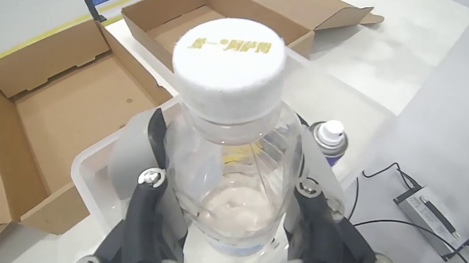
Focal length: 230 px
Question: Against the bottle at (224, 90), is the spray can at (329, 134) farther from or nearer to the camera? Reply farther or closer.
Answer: farther

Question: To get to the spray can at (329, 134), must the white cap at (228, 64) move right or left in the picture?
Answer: right

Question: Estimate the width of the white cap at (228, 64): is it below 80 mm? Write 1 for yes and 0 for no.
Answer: 1

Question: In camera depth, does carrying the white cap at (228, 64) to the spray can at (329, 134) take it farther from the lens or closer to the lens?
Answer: farther

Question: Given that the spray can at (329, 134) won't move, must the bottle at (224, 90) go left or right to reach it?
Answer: right

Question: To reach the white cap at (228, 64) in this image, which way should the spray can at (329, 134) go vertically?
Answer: up

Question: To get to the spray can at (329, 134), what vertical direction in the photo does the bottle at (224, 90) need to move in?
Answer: down

